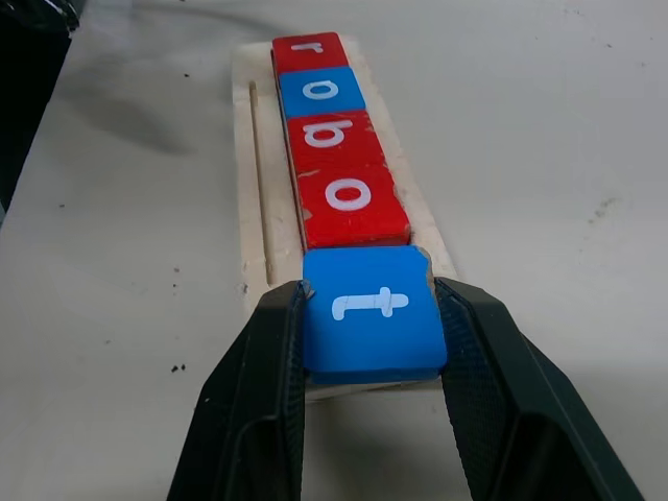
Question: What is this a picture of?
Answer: It shows a gripper at a blue letter block that completes the word "robot" on a light wooden tray.

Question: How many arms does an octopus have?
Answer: An octopus has eight arms.

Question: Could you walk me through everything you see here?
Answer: A row of red and blue blocks with white letters on them sits along a pale wooden tray, spelling "robot" from the far end to the near end. The nearest block, a blue one with a "t", is between two dark gripper fingers. The tray rests on a whitish surface with a few dark specks and smudges.

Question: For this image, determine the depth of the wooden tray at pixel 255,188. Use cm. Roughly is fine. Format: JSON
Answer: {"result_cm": 14}

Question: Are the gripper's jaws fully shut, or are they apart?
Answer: They are apart, with a blue block between them.

